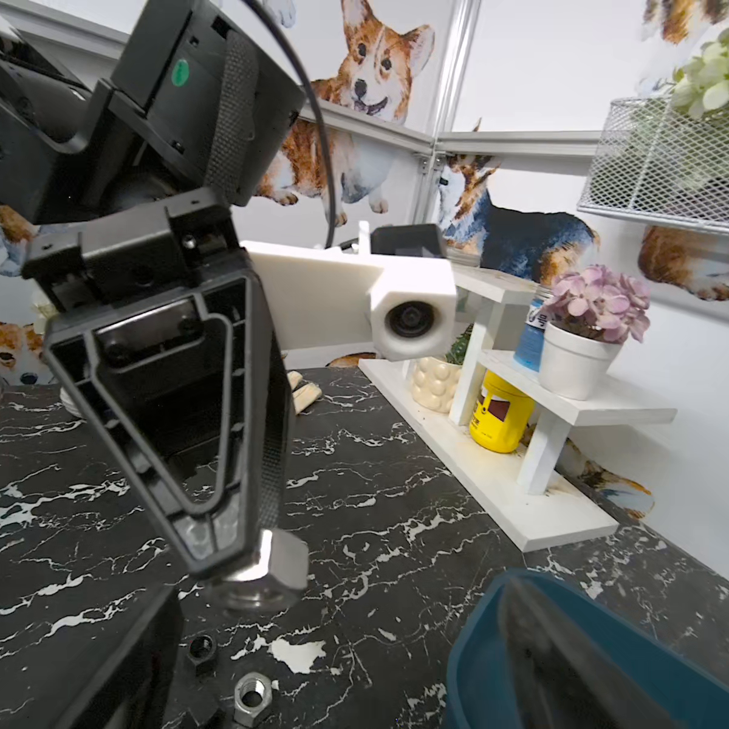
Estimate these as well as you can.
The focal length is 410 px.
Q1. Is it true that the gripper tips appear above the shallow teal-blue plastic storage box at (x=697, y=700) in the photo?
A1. Yep.

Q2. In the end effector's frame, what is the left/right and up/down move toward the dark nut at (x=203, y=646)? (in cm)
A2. The alignment correction needed for the dark nut at (x=203, y=646) in the gripper frame is 10.1 centimeters to the left and 20.8 centimeters down.

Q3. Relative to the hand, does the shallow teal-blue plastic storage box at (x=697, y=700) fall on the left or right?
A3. My answer: right.

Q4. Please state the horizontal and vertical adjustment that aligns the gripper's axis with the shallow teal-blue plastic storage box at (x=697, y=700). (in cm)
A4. Move the gripper 23.9 centimeters to the right and 22.1 centimeters down.

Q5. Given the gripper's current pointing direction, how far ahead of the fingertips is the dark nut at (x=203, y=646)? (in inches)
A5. Still 4.5 inches.

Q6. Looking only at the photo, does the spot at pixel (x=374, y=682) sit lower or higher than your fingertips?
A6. The spot at pixel (x=374, y=682) is lower in the photo.

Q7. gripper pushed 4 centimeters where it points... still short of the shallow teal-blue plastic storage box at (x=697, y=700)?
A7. Yep.

